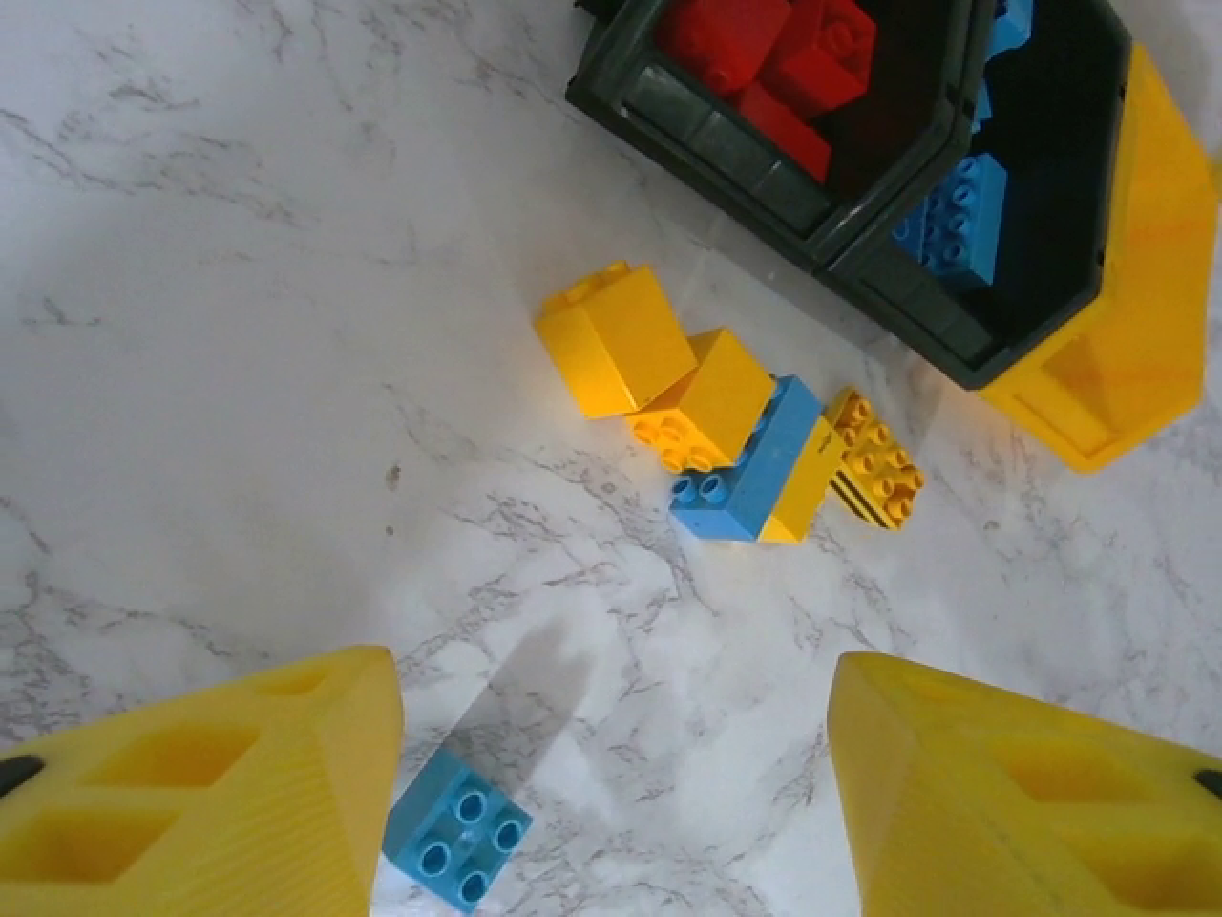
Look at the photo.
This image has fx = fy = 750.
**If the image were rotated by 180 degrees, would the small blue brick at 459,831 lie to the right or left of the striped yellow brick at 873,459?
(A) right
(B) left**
A

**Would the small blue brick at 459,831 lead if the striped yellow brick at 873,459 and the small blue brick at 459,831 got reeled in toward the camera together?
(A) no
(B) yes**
B

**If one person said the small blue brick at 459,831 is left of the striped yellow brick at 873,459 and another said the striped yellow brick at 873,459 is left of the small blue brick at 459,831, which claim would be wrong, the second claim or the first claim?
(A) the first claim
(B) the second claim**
B

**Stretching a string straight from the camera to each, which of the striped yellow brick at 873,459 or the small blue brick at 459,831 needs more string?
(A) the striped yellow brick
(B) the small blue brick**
A

